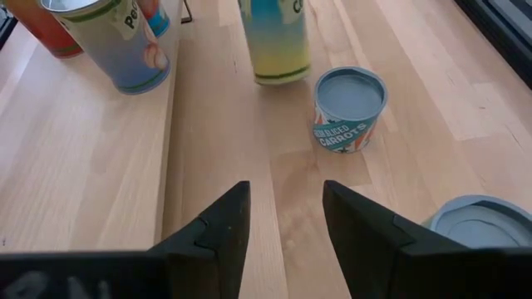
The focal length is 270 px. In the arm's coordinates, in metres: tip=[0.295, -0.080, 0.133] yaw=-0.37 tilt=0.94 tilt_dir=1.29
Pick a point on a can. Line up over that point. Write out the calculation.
Can: pixel (272, 17)
Going straight down, the gripper lands at: (299, 262)
Offset right in the picture ≈ -0.010 m
Offset up in the picture ≈ 0.200 m
Picture right, in the arm's axes = (cos(yaw), sin(yaw)) = (cos(-0.37), sin(-0.37)) = (0.932, -0.362)
Picture up, in the arm's axes = (-sin(yaw), cos(yaw)) = (0.362, 0.932)
Move = offset right × picture right + offset up × picture up = -0.010 × (0.932, -0.362) + 0.200 × (0.362, 0.932) = (0.063, 0.190) m
New position = tip + move = (0.295, -0.080) + (0.063, 0.190) = (0.358, 0.110) m
Length of the move = √(0.063² + 0.190²) = 0.200 m
Lined up already (within 0.02 m)? 0.200 ≥ 0.02, so no
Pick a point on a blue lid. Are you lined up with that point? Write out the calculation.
Blue lid: pixel (352, 94)
Going straight down, the gripper lands at: (299, 262)
Offset right in the picture ≈ 0.060 m
Offset up in the picture ≈ 0.138 m
Picture right, in the arm's axes = (cos(yaw), sin(yaw)) = (cos(-0.37), sin(-0.37)) = (0.932, -0.362)
Picture up, in the arm's axes = (-sin(yaw), cos(yaw)) = (0.362, 0.932)
Move = offset right × picture right + offset up × picture up = 0.060 × (0.932, -0.362) + 0.138 × (0.362, 0.932) = (0.106, 0.107) m
New position = tip + move = (0.295, -0.080) + (0.106, 0.107) = (0.401, 0.027) m
Length of the move = √(0.106² + 0.107²) = 0.151 m
Lined up (within 0.02 m)? 0.151 ≥ 0.02, so no
